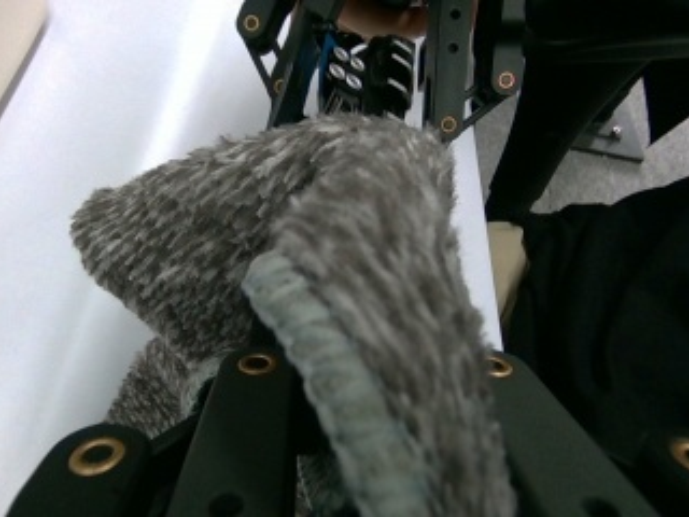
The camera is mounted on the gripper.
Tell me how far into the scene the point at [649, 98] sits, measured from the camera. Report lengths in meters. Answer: approximately 1.158m
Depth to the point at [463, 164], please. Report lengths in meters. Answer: approximately 0.308m
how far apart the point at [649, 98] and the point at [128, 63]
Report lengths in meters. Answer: approximately 1.240m
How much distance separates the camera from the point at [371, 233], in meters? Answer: approximately 0.071m
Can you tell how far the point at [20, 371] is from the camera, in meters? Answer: approximately 0.195m
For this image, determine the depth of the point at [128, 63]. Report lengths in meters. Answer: approximately 0.295m
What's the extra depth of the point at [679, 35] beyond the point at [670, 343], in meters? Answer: approximately 0.073m
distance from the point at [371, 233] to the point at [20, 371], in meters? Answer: approximately 0.201m
